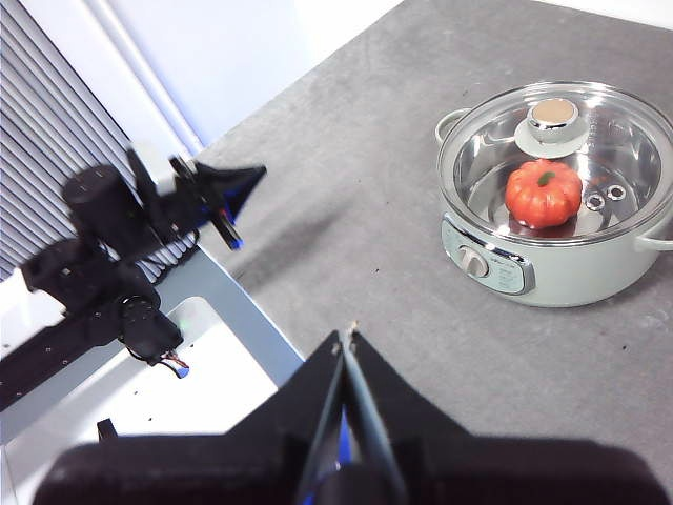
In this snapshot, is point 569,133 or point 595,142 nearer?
point 569,133

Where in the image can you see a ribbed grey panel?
(63,126)

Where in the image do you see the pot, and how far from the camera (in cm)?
(547,264), 46.2 cm

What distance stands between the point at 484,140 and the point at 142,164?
0.39m

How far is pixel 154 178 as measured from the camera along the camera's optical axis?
0.44 metres

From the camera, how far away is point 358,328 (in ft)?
1.95

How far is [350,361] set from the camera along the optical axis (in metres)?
0.11

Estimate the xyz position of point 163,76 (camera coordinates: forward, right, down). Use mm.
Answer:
(1404, -534, -516)

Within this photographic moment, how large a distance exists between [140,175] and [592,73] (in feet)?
2.25

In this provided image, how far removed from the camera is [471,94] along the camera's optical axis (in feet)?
2.62

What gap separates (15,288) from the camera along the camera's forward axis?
1.451 feet

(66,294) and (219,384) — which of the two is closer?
(66,294)

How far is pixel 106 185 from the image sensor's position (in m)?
0.43

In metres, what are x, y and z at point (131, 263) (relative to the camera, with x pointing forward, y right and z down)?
(0.505, -0.226, 0.013)

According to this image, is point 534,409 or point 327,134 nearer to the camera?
point 534,409

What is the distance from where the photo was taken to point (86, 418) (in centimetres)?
62.5

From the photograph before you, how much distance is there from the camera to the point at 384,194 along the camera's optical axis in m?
0.72

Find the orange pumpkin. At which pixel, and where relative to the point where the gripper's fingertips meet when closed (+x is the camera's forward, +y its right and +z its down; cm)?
[544,192], offset (37.7, 21.4, -8.9)

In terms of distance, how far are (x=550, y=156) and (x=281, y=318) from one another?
1.255 feet

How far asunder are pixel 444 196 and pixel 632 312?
0.24 metres
